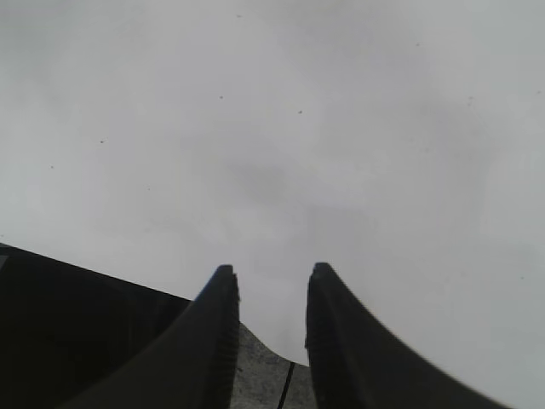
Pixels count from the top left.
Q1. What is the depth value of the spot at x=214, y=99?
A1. Approx. 8.1 inches.

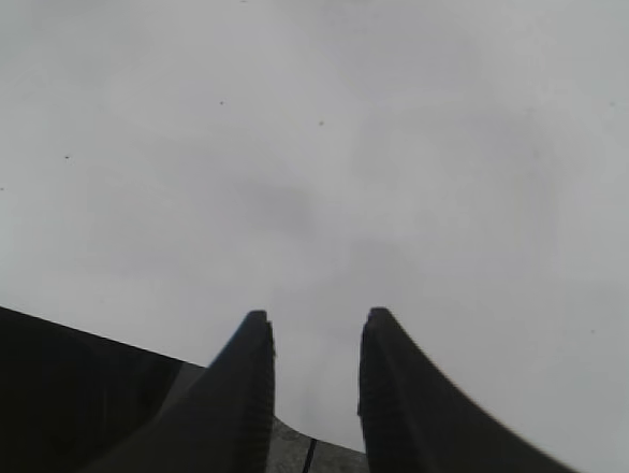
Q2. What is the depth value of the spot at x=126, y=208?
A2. Approx. 8.9 inches.

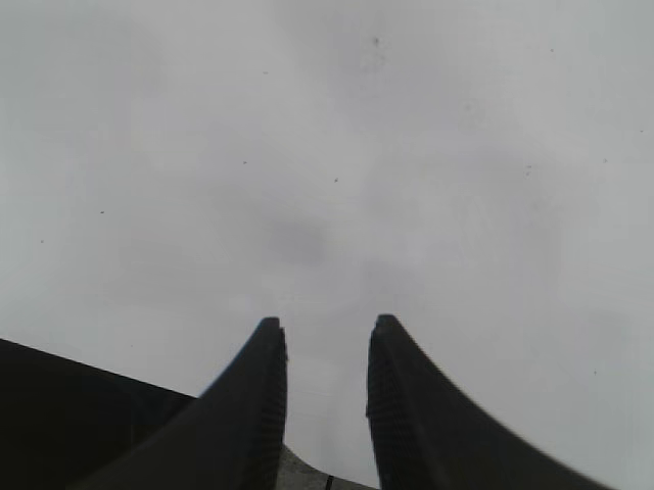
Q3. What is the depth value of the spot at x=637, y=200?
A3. Approx. 8.3 inches.

